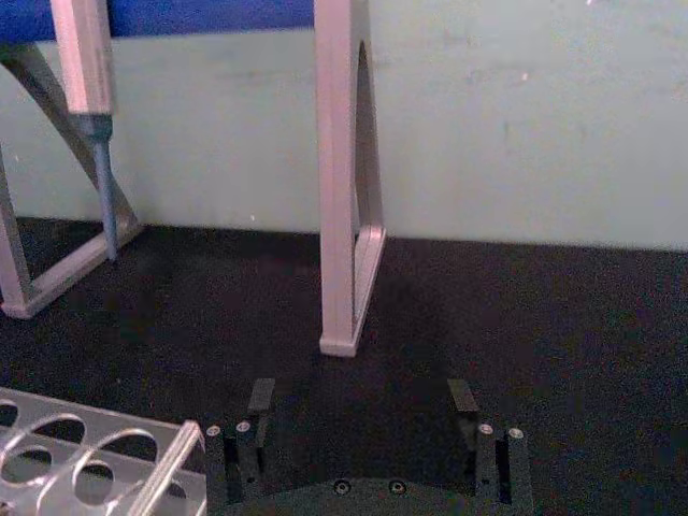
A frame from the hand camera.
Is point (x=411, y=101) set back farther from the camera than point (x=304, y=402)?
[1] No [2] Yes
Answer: 2
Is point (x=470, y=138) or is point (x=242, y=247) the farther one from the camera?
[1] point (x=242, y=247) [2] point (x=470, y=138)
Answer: 1
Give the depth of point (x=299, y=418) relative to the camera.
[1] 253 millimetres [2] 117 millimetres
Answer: 1
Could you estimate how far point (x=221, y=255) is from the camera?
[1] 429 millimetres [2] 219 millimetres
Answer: 1
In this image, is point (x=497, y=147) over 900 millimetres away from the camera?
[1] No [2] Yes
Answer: 1
